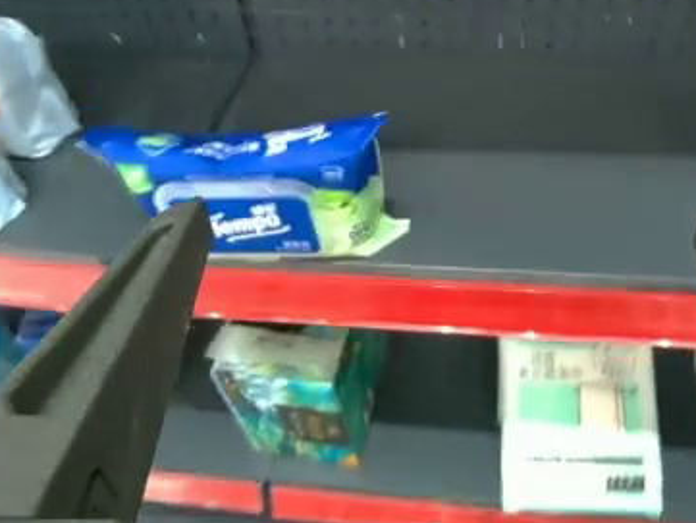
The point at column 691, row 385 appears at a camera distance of 786 millimeters.
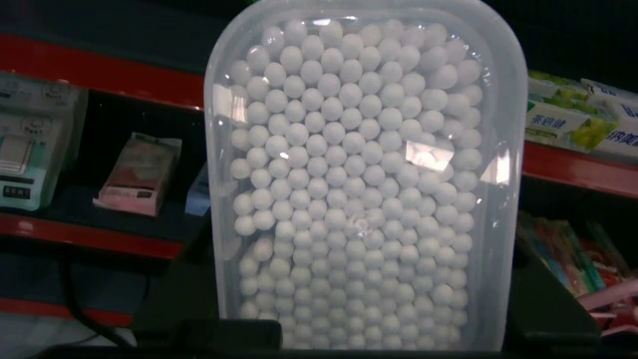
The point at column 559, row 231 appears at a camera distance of 852 millimeters.
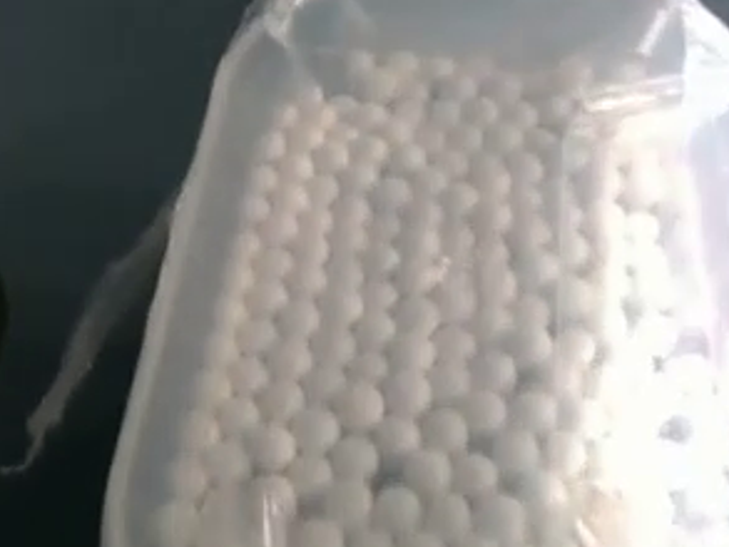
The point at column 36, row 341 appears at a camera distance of 182 millimeters.
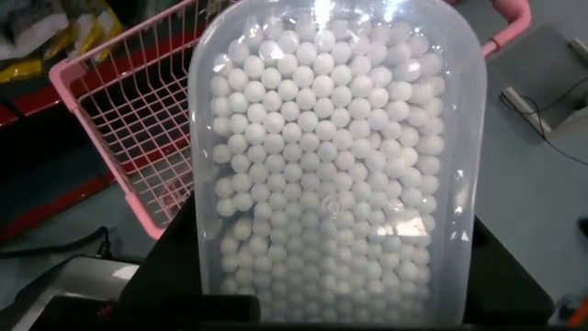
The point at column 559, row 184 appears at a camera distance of 1436 millimeters.
